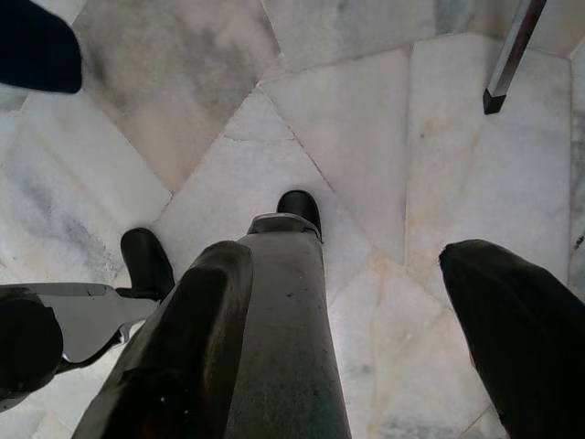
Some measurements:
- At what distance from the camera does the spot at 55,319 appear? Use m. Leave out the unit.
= 0.342
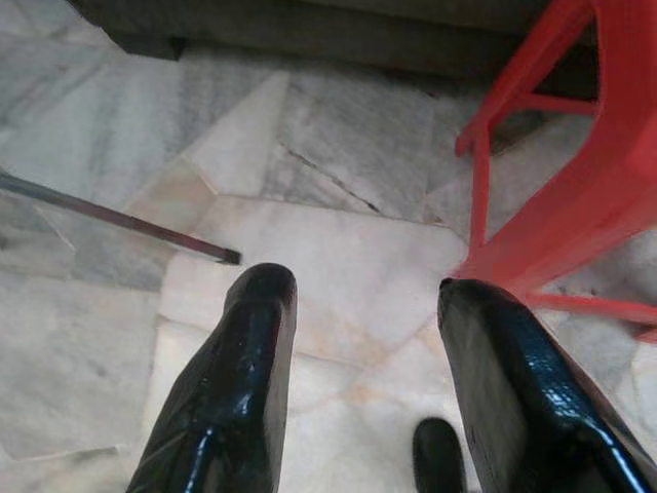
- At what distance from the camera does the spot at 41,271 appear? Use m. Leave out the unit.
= 0.739
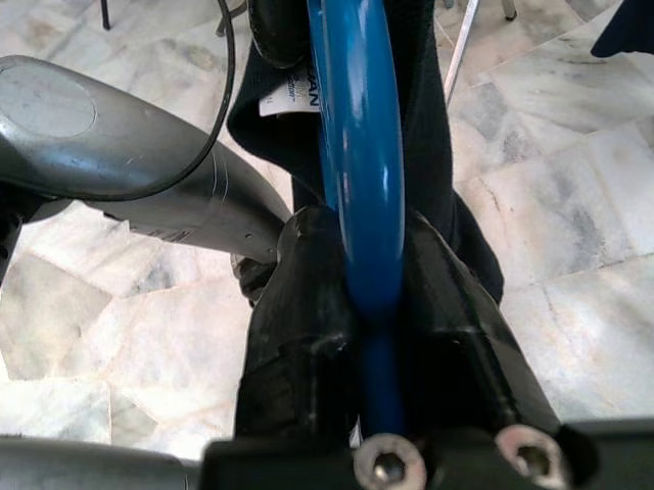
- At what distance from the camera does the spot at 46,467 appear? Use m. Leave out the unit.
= 0.214
